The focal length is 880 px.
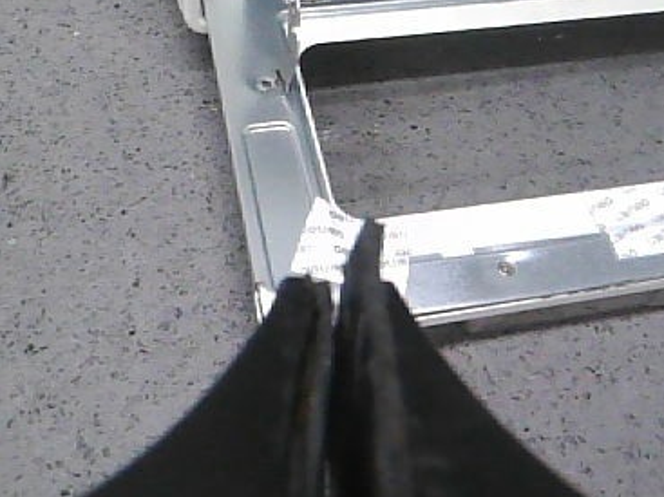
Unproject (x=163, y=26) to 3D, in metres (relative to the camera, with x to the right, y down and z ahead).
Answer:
(-0.078, -0.102, 0.402)

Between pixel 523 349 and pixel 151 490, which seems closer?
pixel 151 490

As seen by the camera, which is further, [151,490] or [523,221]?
[523,221]

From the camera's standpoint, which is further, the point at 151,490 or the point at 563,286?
the point at 563,286

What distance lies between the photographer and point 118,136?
0.362 meters

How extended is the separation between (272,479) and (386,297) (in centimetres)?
4.4

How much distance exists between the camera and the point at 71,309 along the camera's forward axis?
31.5 cm

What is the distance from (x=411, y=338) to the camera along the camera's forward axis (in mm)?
102

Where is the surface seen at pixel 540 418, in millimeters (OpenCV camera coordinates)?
(69, 56, 302)

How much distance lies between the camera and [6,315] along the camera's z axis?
1.026ft

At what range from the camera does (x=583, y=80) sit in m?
0.398

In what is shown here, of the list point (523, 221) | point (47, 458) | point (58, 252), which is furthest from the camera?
point (58, 252)

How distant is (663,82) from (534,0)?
0.077 m

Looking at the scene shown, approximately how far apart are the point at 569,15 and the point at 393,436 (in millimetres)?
325

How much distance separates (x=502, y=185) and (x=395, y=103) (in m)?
0.060

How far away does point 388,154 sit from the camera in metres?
0.365

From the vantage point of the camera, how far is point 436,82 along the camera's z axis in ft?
1.284

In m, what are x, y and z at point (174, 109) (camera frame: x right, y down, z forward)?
(-0.067, -0.059, 0.373)

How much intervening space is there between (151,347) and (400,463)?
24.2 centimetres

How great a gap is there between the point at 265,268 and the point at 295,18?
0.381 ft

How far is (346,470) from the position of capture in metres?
0.100

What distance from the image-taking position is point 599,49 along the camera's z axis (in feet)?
1.347

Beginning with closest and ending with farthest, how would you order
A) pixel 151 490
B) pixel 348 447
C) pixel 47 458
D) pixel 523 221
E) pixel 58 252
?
pixel 151 490 → pixel 348 447 → pixel 47 458 → pixel 523 221 → pixel 58 252
